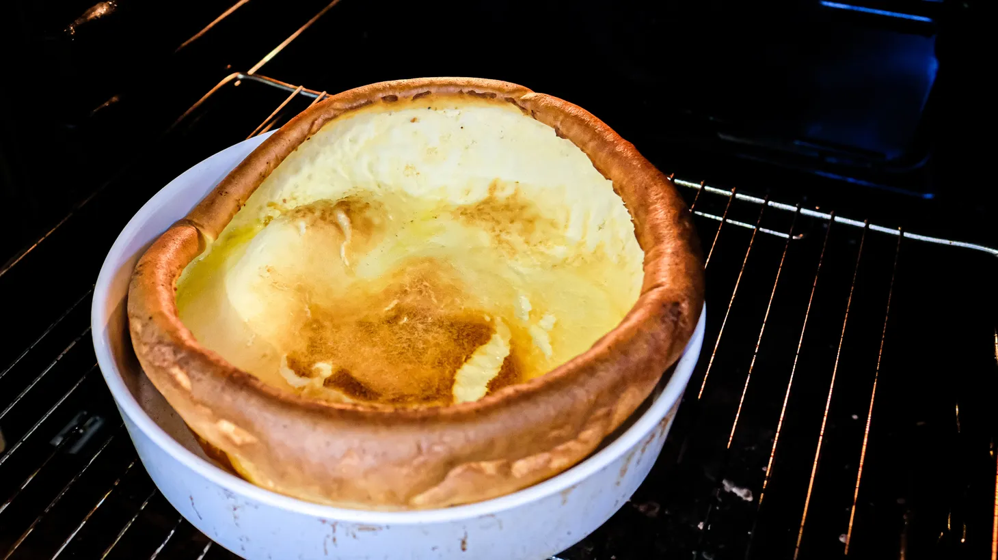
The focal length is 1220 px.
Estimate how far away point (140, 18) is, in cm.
65.0
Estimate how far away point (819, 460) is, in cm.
63.5
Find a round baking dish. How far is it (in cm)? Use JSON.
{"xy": [338, 526], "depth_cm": 46.6}
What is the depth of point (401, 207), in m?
0.626
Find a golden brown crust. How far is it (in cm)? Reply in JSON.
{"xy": [444, 432], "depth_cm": 45.0}
